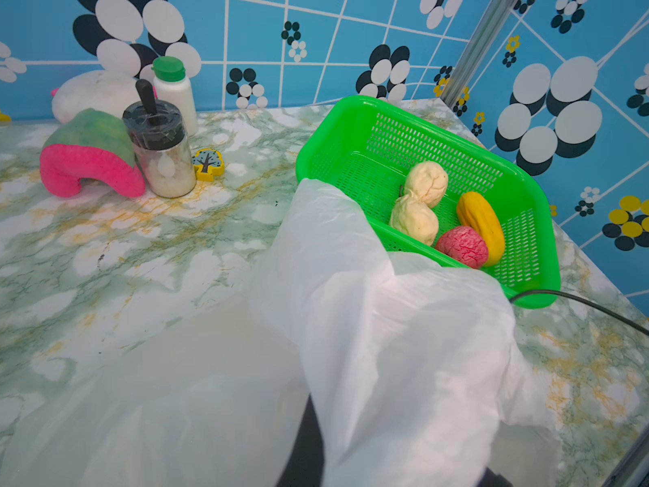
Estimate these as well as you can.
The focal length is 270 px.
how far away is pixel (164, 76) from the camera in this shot approx. 0.383 m
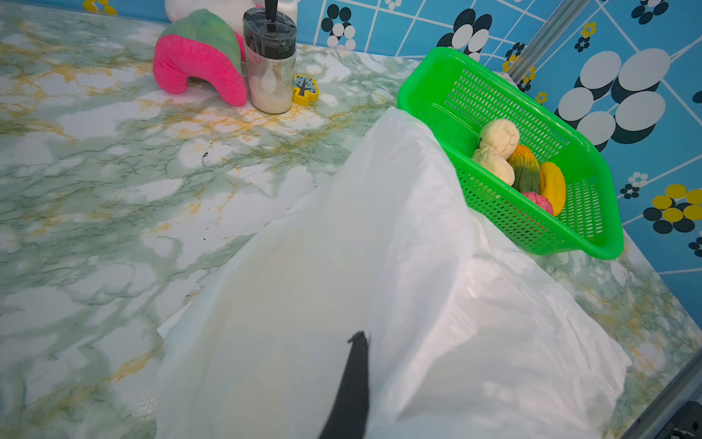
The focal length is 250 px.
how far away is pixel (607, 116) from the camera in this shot approx. 0.601 m
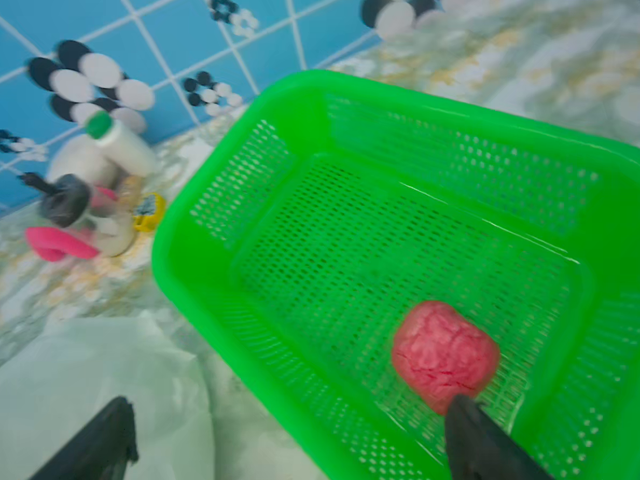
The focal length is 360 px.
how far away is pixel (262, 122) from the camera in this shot approx. 0.396 m
